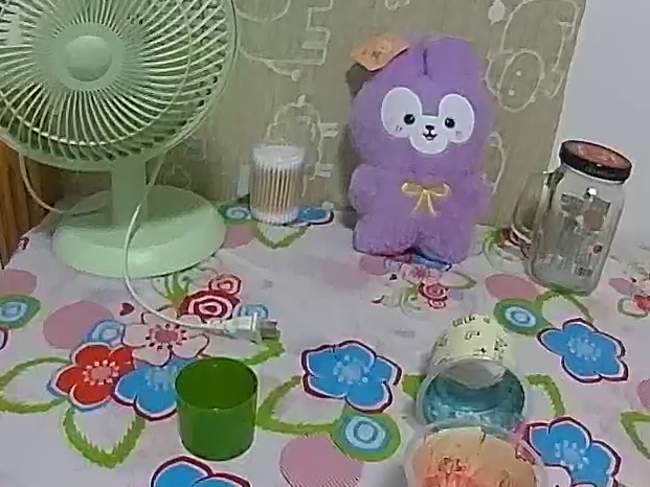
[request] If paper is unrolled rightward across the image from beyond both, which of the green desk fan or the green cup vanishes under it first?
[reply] the green desk fan
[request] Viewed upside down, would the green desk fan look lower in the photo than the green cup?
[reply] yes
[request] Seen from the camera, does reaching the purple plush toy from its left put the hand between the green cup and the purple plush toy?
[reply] yes
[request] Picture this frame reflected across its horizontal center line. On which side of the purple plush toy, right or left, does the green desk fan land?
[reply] left
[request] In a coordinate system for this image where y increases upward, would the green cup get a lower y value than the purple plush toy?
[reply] yes
